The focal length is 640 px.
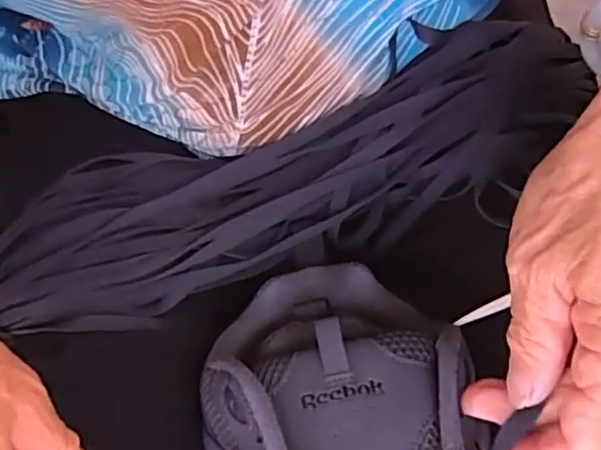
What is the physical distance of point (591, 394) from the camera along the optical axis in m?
0.199

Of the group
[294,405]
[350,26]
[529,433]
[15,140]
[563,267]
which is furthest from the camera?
[15,140]

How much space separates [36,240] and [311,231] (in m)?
0.135

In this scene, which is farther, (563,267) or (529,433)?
(529,433)

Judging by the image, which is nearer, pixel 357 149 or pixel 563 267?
pixel 563 267

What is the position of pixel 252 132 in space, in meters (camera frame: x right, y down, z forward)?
(-0.025, -0.049, 0.333)

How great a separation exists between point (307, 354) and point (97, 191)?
0.136m

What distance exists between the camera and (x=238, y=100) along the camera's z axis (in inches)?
12.70

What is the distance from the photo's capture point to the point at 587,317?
0.641ft

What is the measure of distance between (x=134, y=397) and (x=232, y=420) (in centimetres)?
6.4

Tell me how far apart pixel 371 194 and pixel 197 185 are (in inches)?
3.47

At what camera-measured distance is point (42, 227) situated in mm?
309

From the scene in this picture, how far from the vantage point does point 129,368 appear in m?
0.310

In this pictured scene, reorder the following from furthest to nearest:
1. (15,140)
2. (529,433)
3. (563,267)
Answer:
(15,140), (529,433), (563,267)

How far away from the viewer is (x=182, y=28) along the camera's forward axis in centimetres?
29.5

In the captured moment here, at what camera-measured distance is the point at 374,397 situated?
26.1cm

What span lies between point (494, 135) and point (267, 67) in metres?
0.115

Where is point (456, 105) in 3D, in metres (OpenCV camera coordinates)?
(0.077, -0.059, 0.314)

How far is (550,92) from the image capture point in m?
0.321

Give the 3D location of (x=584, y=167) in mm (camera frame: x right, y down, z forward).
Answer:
(85, -17, 194)

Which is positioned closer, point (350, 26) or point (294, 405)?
point (294, 405)

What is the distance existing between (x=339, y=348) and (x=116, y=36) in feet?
0.584

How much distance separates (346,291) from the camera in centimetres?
31.9
